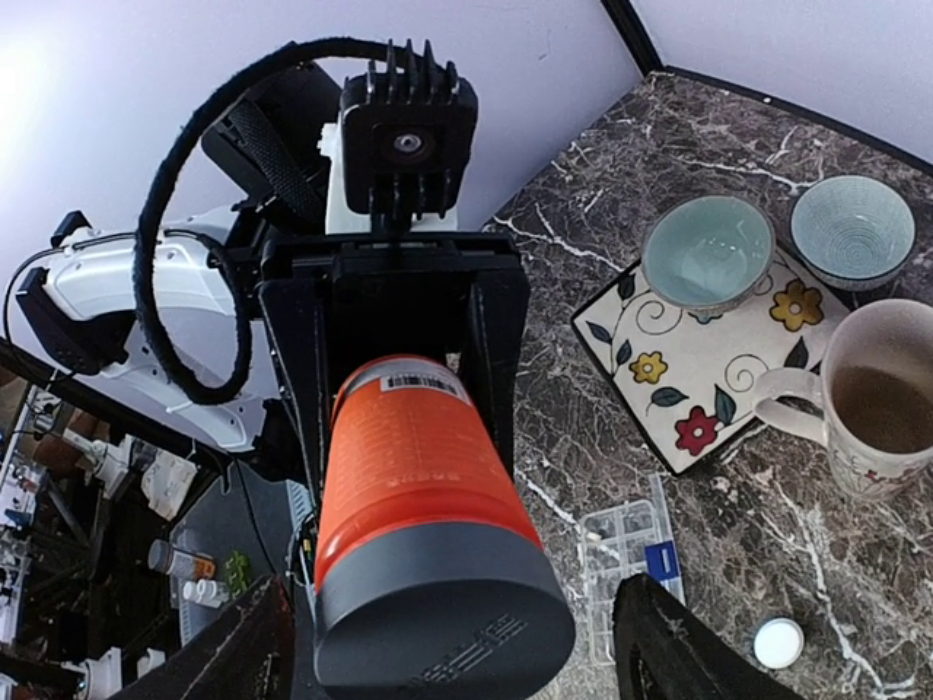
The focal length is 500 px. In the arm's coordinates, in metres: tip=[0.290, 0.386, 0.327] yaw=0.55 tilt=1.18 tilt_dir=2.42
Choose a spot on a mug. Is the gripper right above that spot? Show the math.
Mug: at (872, 387)
Going straight down, the gripper lands at: (454, 604)
Gap right in the image ≈ 0.165 m
Gap up in the image ≈ 0.122 m
Image right, in the arm's axes = (cos(yaw), sin(yaw)) = (cos(0.55), sin(0.55)) = (0.853, 0.523)
Image up, in the arm's axes = (-sin(yaw), cos(yaw)) = (-0.523, 0.853)
Move = gap right × image right + gap up × image up = 0.165 × (0.853, 0.523) + 0.122 × (-0.523, 0.853) = (0.077, 0.190) m
Target = tip + move = (0.290, 0.386) + (0.077, 0.190) = (0.367, 0.576) m
Length of the move = √(0.077² + 0.190²) = 0.205 m
Lined up (within 0.02 m)? 0.205 ≥ 0.02, so no
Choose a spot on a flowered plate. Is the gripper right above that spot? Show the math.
Flowered plate: at (681, 371)
Going straight down, the gripper lands at: (454, 604)
Gap right in the image ≈ 0.026 m
Gap up in the image ≈ 0.214 m
Image right, in the arm's axes = (cos(yaw), sin(yaw)) = (cos(0.55), sin(0.55)) = (0.853, 0.523)
Image up, in the arm's axes = (-sin(yaw), cos(yaw)) = (-0.523, 0.853)
Move = gap right × image right + gap up × image up = 0.026 × (0.853, 0.523) + 0.214 × (-0.523, 0.853) = (-0.090, 0.196) m
Target = tip + move = (0.290, 0.386) + (-0.090, 0.196) = (0.200, 0.582) m
Length of the move = √((-0.090)² + 0.196²) = 0.216 m
Lined up (within 0.02 m)? 0.216 ≥ 0.02, so no
